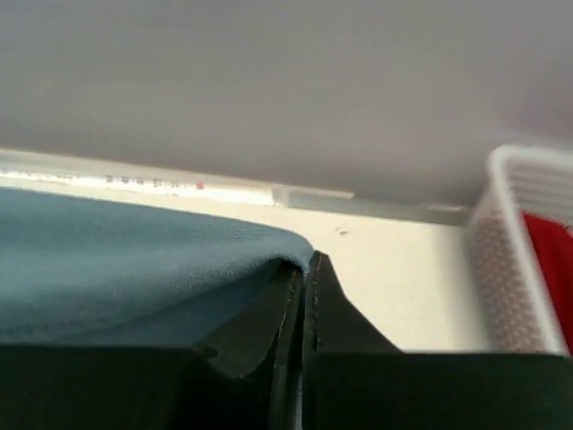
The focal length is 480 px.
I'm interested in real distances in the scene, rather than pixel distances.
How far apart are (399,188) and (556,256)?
0.572ft

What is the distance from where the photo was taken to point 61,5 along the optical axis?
31.4cm

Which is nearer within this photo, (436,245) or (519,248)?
(519,248)

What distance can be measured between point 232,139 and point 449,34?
0.202 m

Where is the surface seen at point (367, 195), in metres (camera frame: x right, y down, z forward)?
(0.091, -0.022, 0.526)

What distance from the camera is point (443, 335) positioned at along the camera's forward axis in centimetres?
44.7

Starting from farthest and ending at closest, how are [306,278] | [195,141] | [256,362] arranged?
1. [195,141]
2. [306,278]
3. [256,362]

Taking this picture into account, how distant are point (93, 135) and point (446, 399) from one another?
433mm

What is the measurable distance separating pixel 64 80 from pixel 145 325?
0.281 meters

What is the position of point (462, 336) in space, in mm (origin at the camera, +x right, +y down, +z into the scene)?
(171, 118, 453)

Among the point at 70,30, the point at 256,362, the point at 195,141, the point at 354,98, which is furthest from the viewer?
the point at 195,141

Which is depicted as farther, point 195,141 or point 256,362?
point 195,141

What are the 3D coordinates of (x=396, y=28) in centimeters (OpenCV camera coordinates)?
(7.9, -13.4, 33.8)

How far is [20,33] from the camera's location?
33.0 centimetres

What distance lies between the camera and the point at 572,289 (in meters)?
0.389

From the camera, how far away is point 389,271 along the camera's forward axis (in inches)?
18.36

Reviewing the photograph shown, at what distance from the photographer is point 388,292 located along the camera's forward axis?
0.453 meters

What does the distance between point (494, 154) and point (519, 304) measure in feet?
0.473

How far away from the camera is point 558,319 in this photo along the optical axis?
0.380 metres

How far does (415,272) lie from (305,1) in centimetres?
28.0

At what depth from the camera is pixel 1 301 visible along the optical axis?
0.151 meters

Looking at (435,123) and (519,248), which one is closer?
(519,248)

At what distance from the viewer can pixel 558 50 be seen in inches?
14.22
